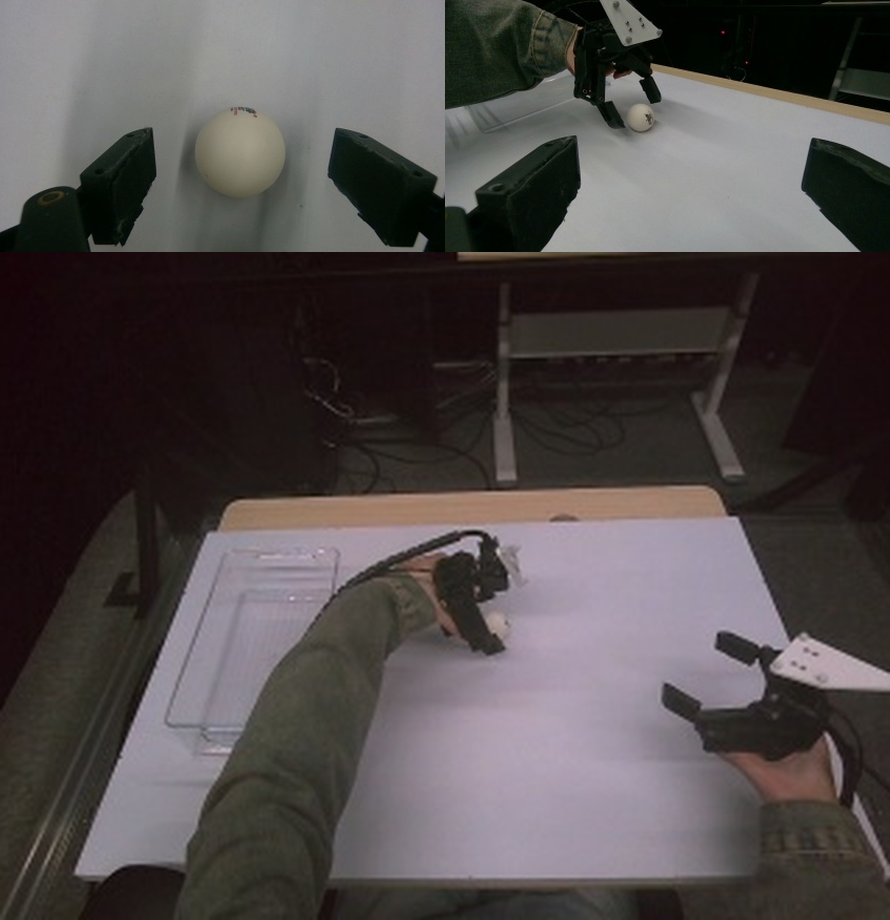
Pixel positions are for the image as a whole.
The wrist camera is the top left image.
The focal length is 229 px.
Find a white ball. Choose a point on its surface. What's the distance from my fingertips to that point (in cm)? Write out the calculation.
Where the fingertips would meet: pixel (241, 141), depth ≈ 11.4 cm
White ball: pixel (240, 160), depth ≈ 9.0 cm
Forward = object depth − fingertip depth = 9.0 − 11.4 = -2.4 cm
Right of the fingertips ≈ -0.2 cm
Down from the fingertips ≈ 0.6 cm
Distance = √(forward² + right² + down²) = √((-2.4)² + (-0.2)² + 0.6²) = 2.5 cm
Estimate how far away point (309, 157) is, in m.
0.124
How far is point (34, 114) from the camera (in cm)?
13.8
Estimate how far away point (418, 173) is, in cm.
6.1
